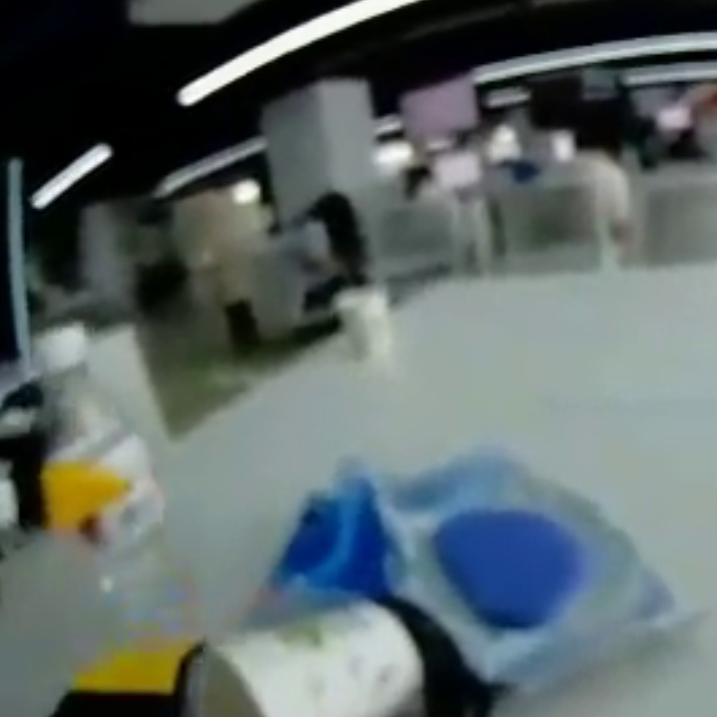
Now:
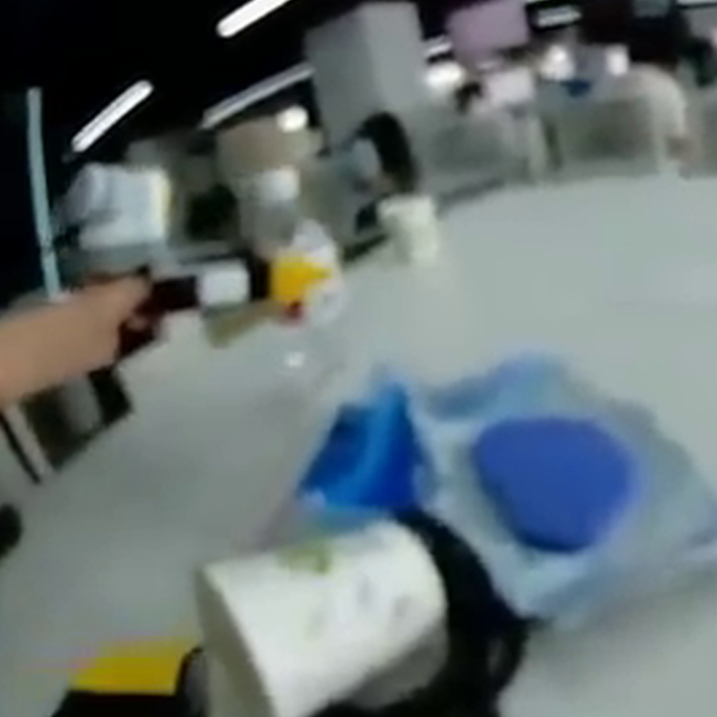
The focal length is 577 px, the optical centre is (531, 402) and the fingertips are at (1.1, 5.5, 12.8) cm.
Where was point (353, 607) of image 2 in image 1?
[345, 676]
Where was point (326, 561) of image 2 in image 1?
[319, 637]
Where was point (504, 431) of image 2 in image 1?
[464, 522]
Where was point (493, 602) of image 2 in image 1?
[464, 671]
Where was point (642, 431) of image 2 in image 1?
[588, 521]
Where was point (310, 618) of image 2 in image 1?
[311, 686]
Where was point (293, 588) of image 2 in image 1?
[294, 661]
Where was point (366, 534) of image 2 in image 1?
[350, 613]
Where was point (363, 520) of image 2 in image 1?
[345, 601]
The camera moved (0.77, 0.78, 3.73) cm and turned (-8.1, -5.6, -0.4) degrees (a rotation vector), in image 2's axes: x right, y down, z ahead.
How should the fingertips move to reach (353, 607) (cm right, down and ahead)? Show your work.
Match in image 1: (345, 676)
Lens distortion: too large to triangulate
Estimated depth ≈ 18.1 cm
Right of the camera ≈ -6.1 cm
Down from the camera ≈ 7.0 cm
From the fingertips = (right, down, depth) − fingertips = (-6.1, 7.0, 18.1) − (1.1, 5.5, 12.8) = (-7.2, 1.5, 5.3) cm
Between the fingers? no
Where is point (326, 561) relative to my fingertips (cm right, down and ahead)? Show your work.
Match in image 1: (319, 637)
Lens distortion: too large to triangulate
Estimated depth ≈ 18.9 cm
Right of the camera ≈ -7.2 cm
Down from the camera ≈ 5.6 cm
From the fingertips = (right, down, depth) − fingertips = (-7.2, 5.6, 18.9) − (1.1, 5.5, 12.8) = (-8.3, 0.1, 6.1) cm
Between the fingers? no
